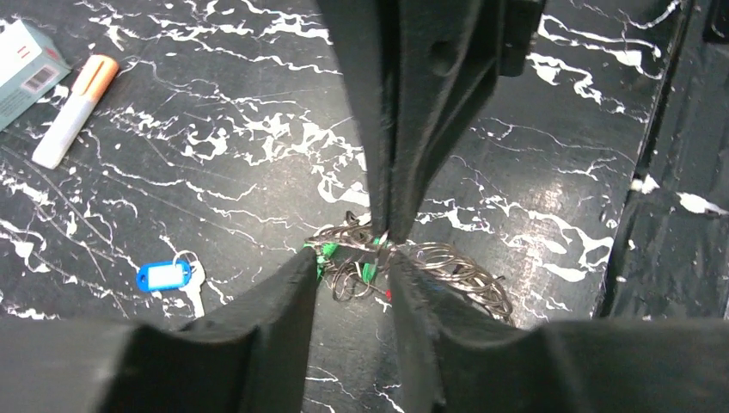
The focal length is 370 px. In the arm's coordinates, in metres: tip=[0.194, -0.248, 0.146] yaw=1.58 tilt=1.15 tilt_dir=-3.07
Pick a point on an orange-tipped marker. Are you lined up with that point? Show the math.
Orange-tipped marker: at (100, 69)
Going straight down, the gripper lands at: (378, 281)
Offset right in the image ~ -0.260 m
Offset up in the image ~ 0.200 m
Image right, in the arm's axes = (cos(yaw), sin(yaw)) = (cos(1.58), sin(1.58)) = (-0.009, 1.000)
Image up, in the arm's axes = (-sin(yaw), cos(yaw)) = (-1.000, -0.009)
Move = offset right * image right + offset up * image up = -0.260 * (-0.009, 1.000) + 0.200 * (-1.000, -0.009) = (-0.198, -0.262) m
New position = tip + move = (0.194, -0.248) + (-0.198, -0.262) = (-0.004, -0.510) m
Length of the move = sqrt((-0.198)**2 + (-0.262)**2) = 0.328 m
Lined up (within 0.02 m)? 0.328 >= 0.02, so no
